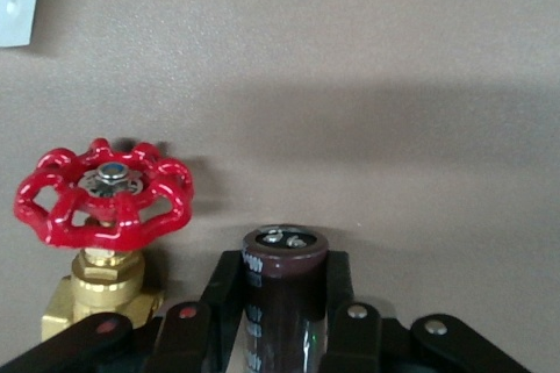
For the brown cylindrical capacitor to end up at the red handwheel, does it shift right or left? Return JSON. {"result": "left"}
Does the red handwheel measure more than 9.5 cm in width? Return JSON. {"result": false}
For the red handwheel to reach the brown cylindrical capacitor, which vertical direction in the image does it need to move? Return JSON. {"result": "down"}
